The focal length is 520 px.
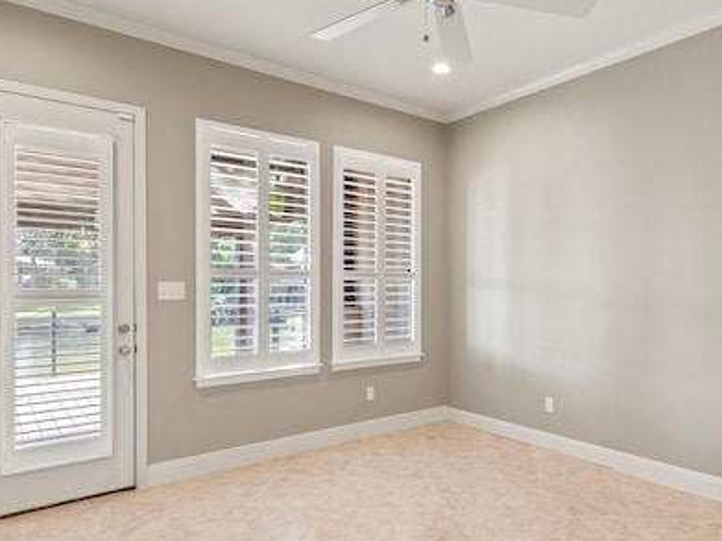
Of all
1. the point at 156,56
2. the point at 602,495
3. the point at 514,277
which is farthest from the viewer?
the point at 514,277

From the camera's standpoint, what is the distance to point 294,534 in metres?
2.79

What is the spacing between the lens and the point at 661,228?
333 centimetres

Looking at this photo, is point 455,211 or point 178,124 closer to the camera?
point 178,124

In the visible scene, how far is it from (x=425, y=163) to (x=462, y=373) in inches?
81.5

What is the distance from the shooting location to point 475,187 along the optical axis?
15.8 feet

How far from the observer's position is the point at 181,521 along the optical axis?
3020mm

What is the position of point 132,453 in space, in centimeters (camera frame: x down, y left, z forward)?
(120, 146, 352)

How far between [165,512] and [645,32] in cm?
429

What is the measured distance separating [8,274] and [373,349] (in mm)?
2653

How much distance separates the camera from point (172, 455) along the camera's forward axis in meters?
3.65

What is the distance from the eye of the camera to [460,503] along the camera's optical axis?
3.10m

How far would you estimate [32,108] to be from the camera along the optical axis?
10.8 feet

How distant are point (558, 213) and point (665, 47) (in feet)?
4.41

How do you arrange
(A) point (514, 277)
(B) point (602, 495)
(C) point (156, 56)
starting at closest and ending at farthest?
(B) point (602, 495) → (C) point (156, 56) → (A) point (514, 277)

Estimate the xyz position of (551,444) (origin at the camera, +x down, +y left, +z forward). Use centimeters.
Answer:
(142, -157, 400)

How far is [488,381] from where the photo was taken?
4.62 m

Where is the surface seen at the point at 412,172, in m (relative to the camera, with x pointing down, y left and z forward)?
(-0.92, -0.52, 4.90)

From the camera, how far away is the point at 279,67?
4135 millimetres

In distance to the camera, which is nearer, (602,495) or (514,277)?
(602,495)

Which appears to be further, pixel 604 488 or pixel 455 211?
pixel 455 211

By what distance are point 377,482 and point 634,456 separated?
5.99ft

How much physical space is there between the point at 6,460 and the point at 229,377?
1.31 m
